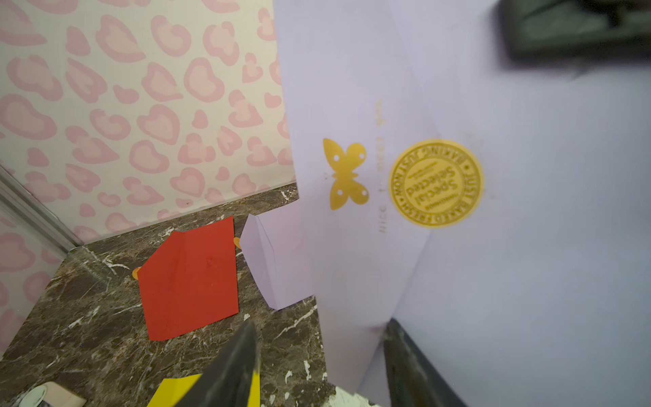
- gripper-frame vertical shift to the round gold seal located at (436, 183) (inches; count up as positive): 2.5
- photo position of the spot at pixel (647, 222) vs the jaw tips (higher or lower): higher
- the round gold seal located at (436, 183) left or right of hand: right
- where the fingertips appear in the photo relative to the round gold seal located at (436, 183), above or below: below
